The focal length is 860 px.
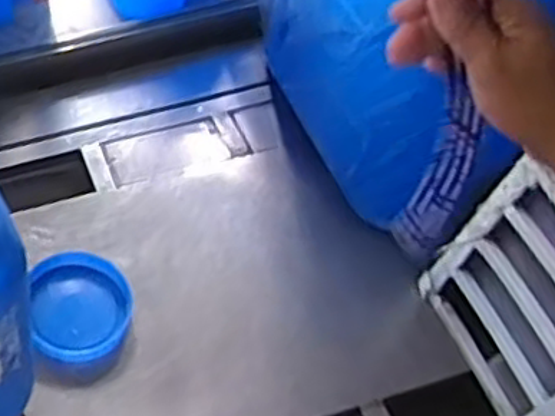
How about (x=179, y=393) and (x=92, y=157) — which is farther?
(x=92, y=157)

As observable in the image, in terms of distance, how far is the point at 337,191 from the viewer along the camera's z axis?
1026mm

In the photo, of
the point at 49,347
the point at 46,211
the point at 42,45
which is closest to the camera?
the point at 49,347

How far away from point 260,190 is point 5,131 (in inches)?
12.29

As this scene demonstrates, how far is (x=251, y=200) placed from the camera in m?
1.02

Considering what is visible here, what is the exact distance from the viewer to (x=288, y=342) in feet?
3.06

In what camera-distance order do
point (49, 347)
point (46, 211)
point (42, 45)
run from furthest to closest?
1. point (42, 45)
2. point (46, 211)
3. point (49, 347)

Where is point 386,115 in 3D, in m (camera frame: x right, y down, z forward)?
(0.102, -0.091, 0.886)

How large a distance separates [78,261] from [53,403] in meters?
0.15

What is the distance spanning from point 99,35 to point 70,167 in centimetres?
23.0

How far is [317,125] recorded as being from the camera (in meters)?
1.00

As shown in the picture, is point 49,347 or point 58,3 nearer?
point 49,347

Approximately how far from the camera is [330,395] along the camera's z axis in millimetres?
905

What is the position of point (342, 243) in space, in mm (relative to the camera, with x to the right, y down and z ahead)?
(67, 39, 1008)

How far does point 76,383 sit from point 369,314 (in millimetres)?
325

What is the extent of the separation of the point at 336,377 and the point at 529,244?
23.0 cm

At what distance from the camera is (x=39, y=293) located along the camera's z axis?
0.88 metres

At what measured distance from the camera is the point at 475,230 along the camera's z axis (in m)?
0.89

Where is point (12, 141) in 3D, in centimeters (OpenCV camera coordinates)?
(-31.5, -7.9, 99.2)

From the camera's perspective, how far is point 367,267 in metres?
1.00

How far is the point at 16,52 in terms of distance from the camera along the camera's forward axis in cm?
108.3

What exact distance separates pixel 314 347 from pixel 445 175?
1.226 feet

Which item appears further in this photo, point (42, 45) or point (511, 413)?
point (42, 45)
